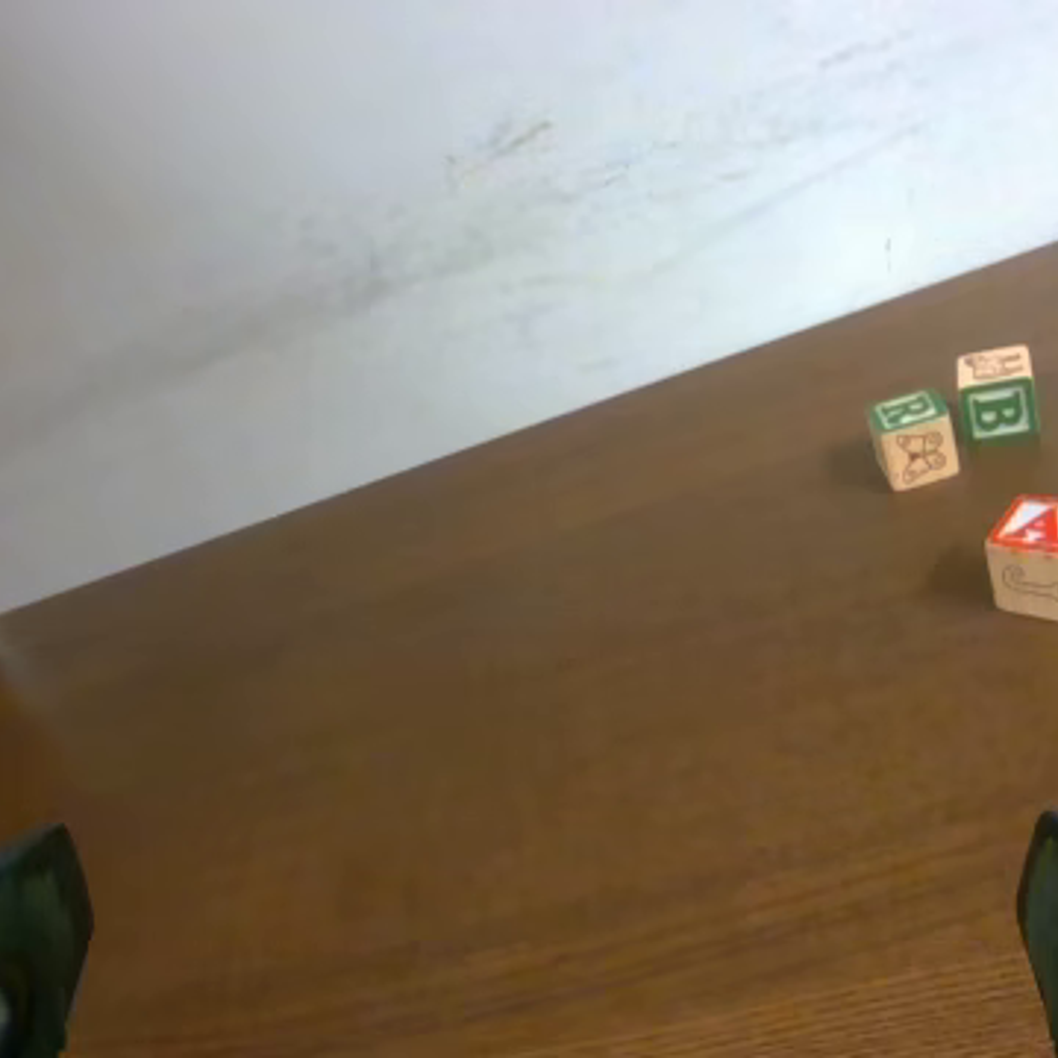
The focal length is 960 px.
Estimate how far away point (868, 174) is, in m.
0.553
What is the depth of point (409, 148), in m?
0.547
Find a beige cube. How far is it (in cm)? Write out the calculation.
Position in the image: (1050, 539)
Endpoints: (1049, 498), (1049, 618)
Size in pixels = 618 - 498 = 120 px
Physical size ≈ 4.1 cm
Depth = focal length · physical size / size in pixels = 960 · 4.1 / 120 = 32.8 cm
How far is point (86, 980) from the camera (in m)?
0.356
